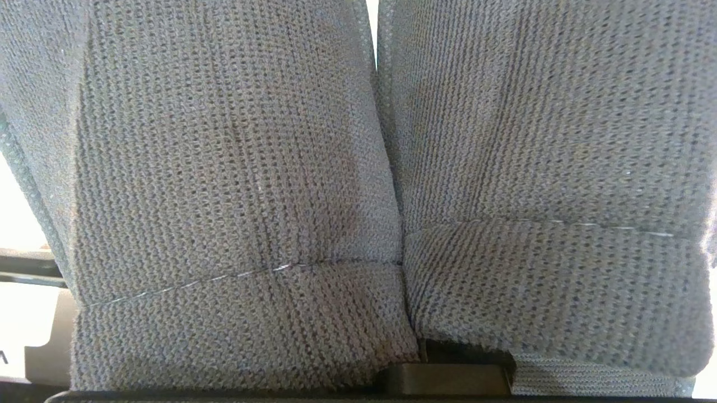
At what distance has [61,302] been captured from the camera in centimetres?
30.3
